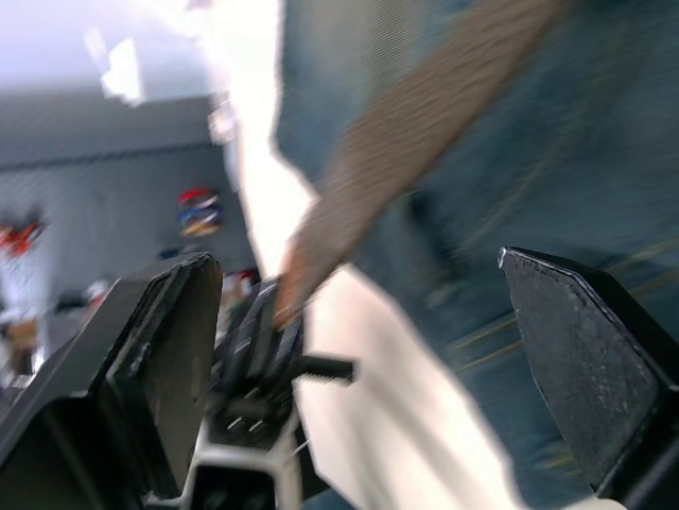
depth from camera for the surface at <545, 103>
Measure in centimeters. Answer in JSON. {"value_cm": 10.6}
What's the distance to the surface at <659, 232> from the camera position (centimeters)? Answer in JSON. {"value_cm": 9.4}
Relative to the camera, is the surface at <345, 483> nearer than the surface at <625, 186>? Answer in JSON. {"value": false}
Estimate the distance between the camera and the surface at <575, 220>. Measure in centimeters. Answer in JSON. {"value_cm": 11.1}
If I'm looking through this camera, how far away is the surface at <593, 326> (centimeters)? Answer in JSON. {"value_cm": 6.7}
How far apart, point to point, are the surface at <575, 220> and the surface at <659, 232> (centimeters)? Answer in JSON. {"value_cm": 2.0}
